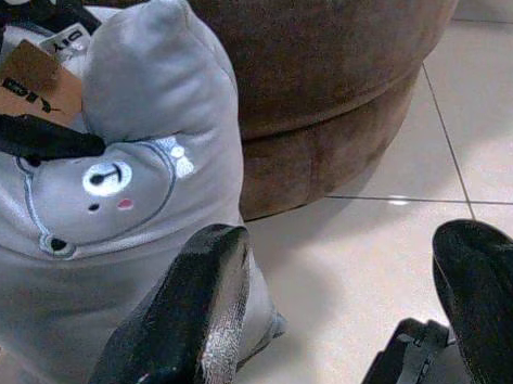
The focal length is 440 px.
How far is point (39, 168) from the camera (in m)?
0.229
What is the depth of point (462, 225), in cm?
9.7
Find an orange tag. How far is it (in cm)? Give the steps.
Pixel: (30, 85)
Opposite edges: (23, 114), (57, 61)
Size in pixels = sqrt((57 - 23)**2 + (114 - 61)**2) = 63 px
Actual size ~ 3.1 cm
Distance from the camera = focal length * actual size / size in pixels = 440 * 3.1 / 63 = 21.7 cm
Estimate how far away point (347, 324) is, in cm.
52.5
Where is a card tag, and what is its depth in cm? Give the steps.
Pixel: (72, 41)
Opposite edges: (49, 53), (88, 31)
Size in pixels = sqrt((88 - 49)**2 + (53 - 31)**2) = 45 px
Actual size ~ 2.4 cm
Distance from the camera = focal length * actual size / size in pixels = 440 * 2.4 / 45 = 23.5 cm
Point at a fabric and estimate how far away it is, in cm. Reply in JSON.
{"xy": [69, 240], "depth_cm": 24.5}
